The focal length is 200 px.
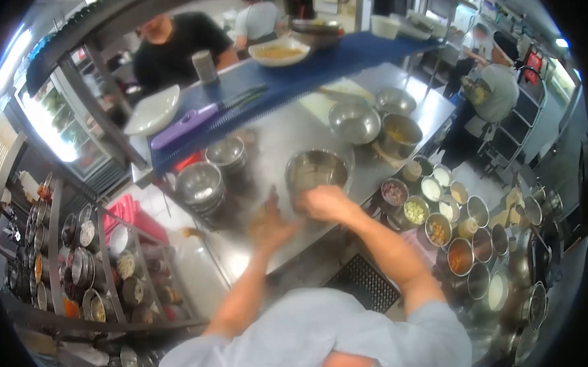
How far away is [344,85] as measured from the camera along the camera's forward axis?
1029 mm

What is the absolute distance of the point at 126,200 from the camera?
3.381 ft

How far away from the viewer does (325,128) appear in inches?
33.95

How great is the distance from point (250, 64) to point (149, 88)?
0.507m

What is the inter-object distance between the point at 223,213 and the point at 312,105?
1.958ft

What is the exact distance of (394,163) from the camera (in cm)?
79.1

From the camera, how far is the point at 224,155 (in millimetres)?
765

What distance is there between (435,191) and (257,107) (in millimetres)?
778

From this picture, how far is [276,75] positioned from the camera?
17.69 inches

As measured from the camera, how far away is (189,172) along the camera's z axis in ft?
2.029

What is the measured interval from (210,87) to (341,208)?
0.438 meters

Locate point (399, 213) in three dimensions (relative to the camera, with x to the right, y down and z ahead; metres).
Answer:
(0.433, 0.123, 0.740)

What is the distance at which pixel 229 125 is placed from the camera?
15.97 inches

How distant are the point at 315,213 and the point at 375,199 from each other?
47.0 centimetres

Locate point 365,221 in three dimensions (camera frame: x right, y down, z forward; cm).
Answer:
(13.9, 7.3, 37.2)

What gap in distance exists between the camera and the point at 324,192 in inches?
16.11

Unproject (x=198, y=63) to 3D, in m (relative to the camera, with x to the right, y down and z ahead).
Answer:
(-0.238, -0.304, 0.402)
